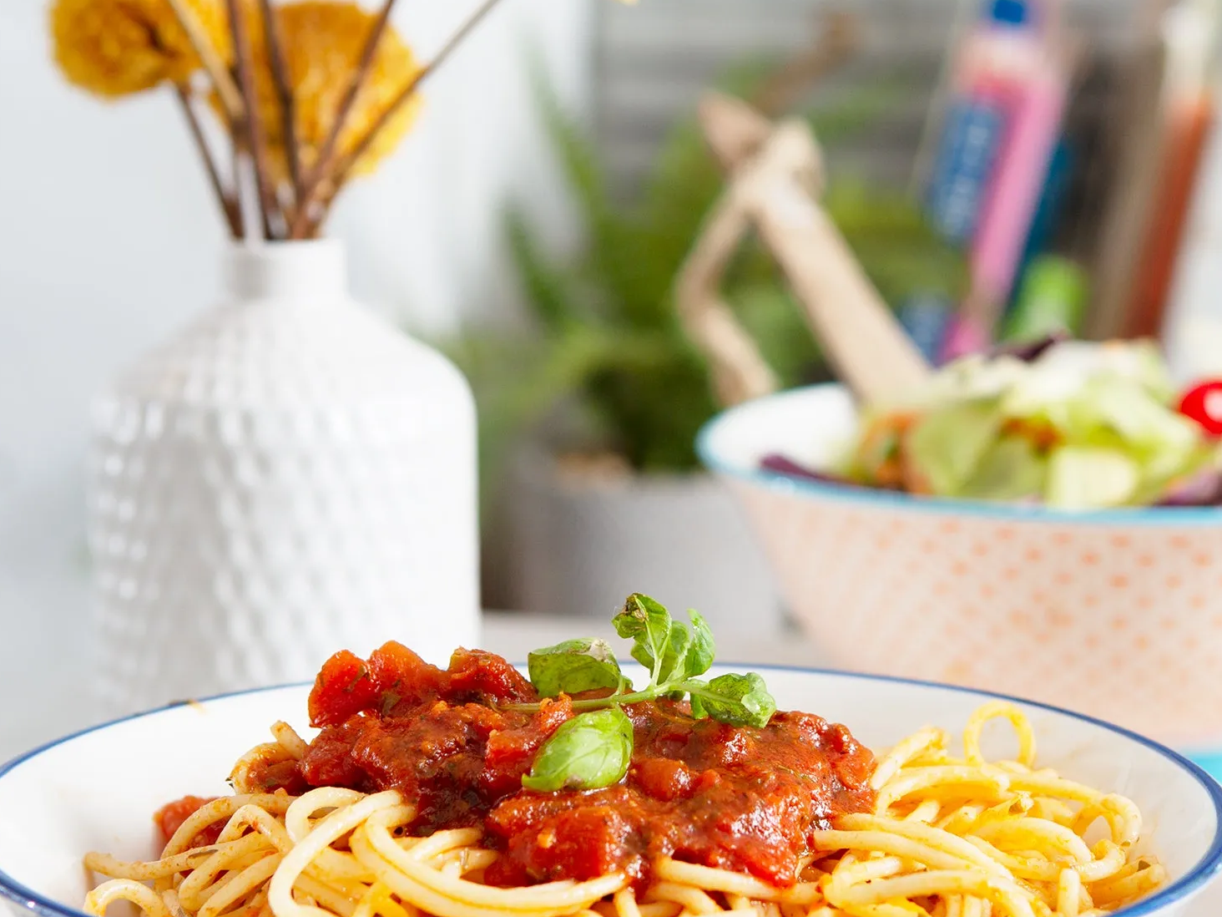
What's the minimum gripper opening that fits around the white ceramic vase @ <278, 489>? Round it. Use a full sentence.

To grasp the white ceramic vase @ <278, 489>, the gripper must open about 10 cm.

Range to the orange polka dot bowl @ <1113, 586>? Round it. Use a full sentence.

From the lens, the orange polka dot bowl @ <1113, 586> is about 83 cm away.

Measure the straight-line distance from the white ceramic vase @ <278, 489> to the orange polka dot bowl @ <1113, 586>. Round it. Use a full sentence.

The distance separating the white ceramic vase @ <278, 489> and the orange polka dot bowl @ <1113, 586> is roughly 22 cm.

